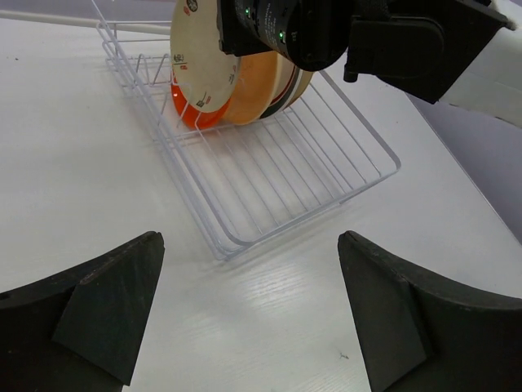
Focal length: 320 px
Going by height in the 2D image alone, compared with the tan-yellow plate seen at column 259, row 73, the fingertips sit lower.
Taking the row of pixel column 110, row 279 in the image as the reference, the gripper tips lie above it.
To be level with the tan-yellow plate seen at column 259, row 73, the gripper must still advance 324 mm.
